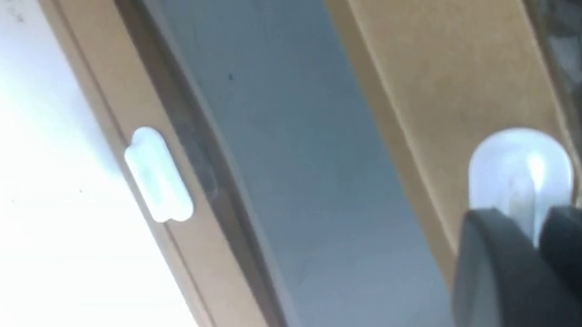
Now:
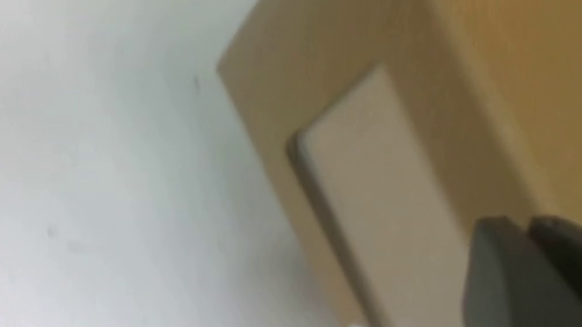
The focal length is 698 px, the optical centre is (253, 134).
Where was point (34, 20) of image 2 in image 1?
out of view
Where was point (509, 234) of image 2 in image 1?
on the gripper
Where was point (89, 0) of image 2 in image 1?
out of view
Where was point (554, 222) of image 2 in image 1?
on the gripper
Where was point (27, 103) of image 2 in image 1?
out of view
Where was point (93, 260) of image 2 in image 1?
out of view
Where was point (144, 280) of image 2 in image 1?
out of view
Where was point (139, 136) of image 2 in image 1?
out of view
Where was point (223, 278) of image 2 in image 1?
out of view
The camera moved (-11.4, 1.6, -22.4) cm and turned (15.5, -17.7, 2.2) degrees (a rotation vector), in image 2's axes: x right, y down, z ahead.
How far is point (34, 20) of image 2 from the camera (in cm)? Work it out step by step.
Same point in image 1: out of view, so can't triangulate
Depth ~ 33.9 cm
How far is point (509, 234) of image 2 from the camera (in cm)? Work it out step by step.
Same point in image 1: it moves with the camera, so can't triangulate
Depth ~ 10.5 cm
